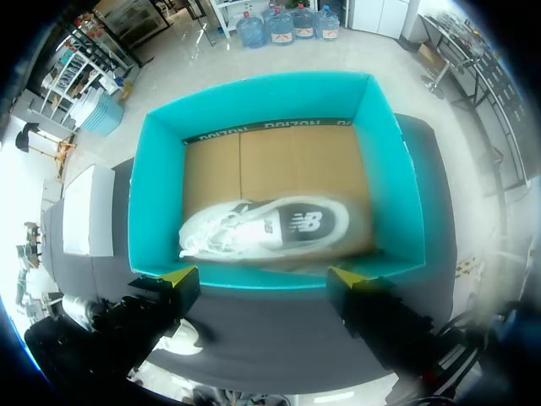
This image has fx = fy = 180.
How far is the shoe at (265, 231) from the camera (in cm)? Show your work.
Real size ≈ 8.1 cm
Opposite edges: (263, 201), (267, 259)
Size in the image = √((267 − 263)² + (259 − 201)²) = 58 px
Depth = focal length × real size ÷ size in the image = 180 × 8.1 ÷ 58 = 25.1 cm
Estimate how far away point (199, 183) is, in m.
0.37
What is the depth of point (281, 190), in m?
0.34
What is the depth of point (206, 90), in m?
0.23
